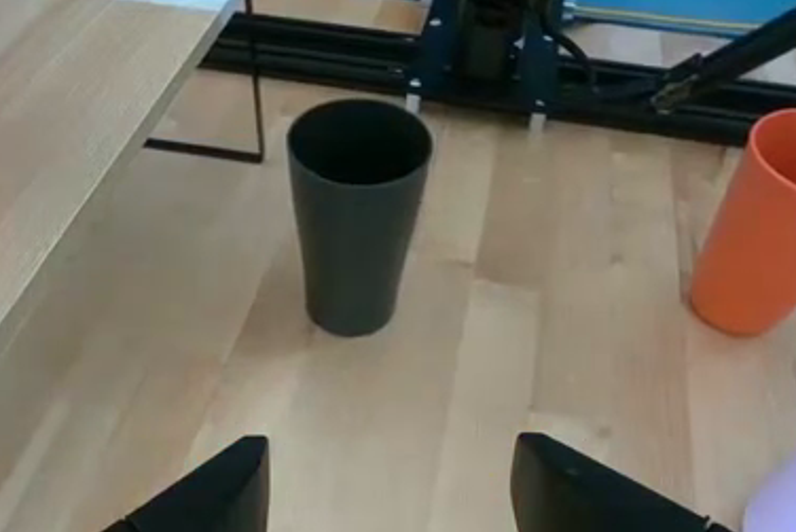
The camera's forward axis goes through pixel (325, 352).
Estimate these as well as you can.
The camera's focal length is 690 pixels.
Prompt: Describe the black cup's position with the gripper's fingertips as the reference point: three values x, y, z in mm, camera axes x forward, y left, z up.
Response: 287, -9, 139

